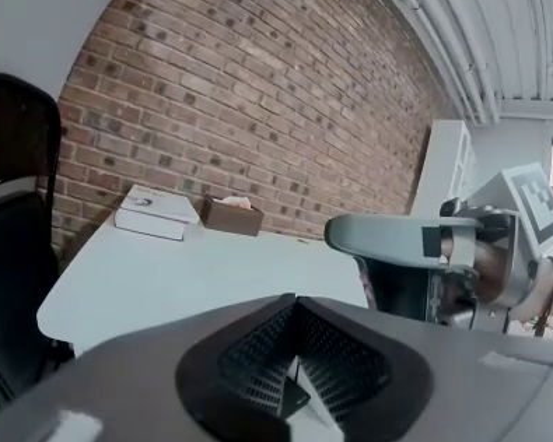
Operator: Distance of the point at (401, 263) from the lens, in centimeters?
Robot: 12.3 centimeters
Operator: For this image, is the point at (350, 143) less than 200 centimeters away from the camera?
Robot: Yes
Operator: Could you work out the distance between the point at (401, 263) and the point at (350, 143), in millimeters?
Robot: 1138 millimeters
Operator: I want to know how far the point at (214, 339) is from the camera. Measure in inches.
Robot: 2.8 inches
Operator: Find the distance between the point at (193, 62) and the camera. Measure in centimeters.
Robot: 62.4 centimeters
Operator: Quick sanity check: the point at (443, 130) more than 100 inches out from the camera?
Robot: No
